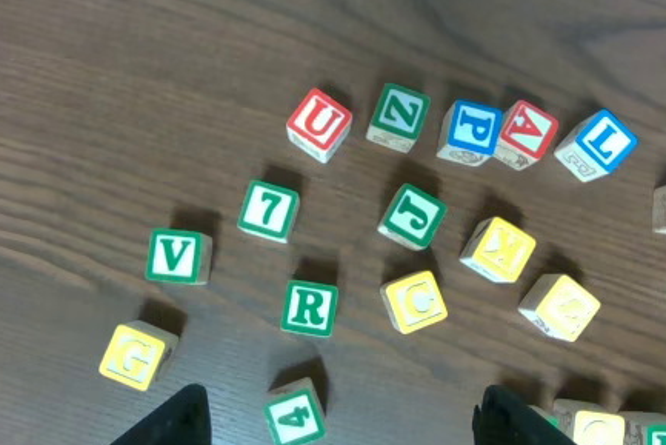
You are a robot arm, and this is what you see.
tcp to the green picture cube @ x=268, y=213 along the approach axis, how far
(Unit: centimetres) 20.0 cm.
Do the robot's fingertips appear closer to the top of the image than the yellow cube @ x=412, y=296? No.
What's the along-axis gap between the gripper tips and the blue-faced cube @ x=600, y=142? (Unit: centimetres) 23.2 cm.
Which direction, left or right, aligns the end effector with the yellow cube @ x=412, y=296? Right.
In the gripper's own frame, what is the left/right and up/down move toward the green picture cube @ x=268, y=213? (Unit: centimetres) 4.1 cm to the left and 4.5 cm down.
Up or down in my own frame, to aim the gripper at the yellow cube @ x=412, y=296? Down.
